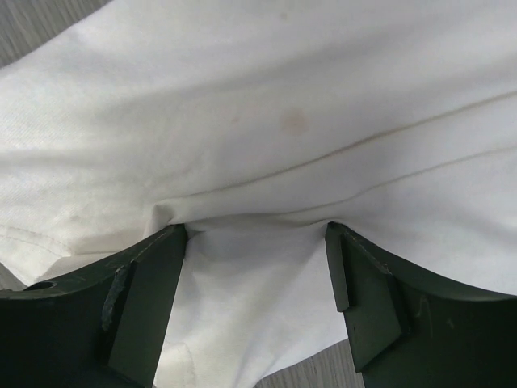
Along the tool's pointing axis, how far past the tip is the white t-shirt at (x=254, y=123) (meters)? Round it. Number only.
0.02
